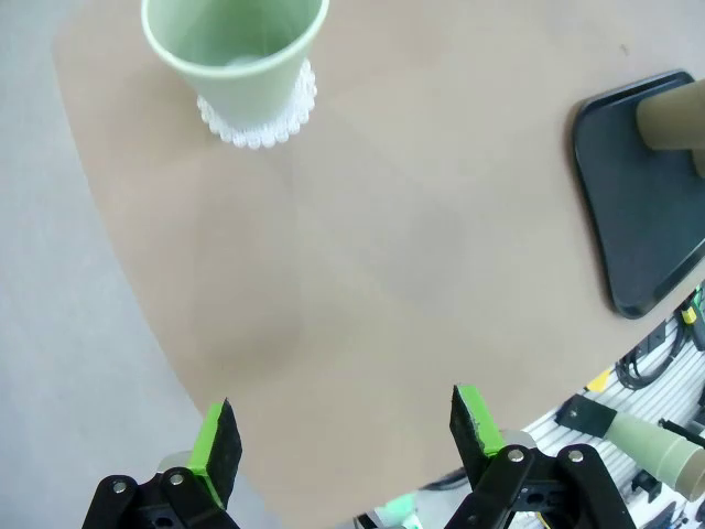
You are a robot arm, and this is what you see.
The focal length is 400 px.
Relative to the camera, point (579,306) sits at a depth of 38.4cm.
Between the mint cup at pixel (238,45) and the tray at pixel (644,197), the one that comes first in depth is the mint cup.
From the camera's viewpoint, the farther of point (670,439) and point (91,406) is point (91,406).
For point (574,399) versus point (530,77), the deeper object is point (574,399).
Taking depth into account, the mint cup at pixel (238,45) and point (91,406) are 126.4cm apart.
